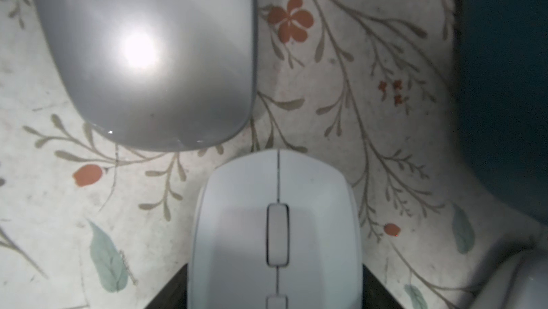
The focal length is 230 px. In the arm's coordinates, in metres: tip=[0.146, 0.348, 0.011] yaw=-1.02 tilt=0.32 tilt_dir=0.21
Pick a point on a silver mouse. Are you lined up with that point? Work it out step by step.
Silver mouse: pixel (144, 51)
Where the gripper would land: (279, 271)
Gap right in the image ≈ -0.039 m
Gap up in the image ≈ 0.078 m
Image right, in the arm's axes = (cos(yaw), sin(yaw)) = (cos(-1.02), sin(-1.02)) = (0.523, -0.852)
Image up, in the arm's axes = (-sin(yaw), cos(yaw)) = (0.852, 0.523)
Move = gap right × image right + gap up × image up = -0.039 × (0.523, -0.852) + 0.078 × (0.852, 0.523) = (0.046, 0.074) m
Goal = tip + move = (0.146, 0.348) + (0.046, 0.074) = (0.192, 0.422) m
Distance to move = √(0.046² + 0.074²) = 0.087 m
Lined up (within 0.02 m)? 0.087 ≥ 0.02, so no
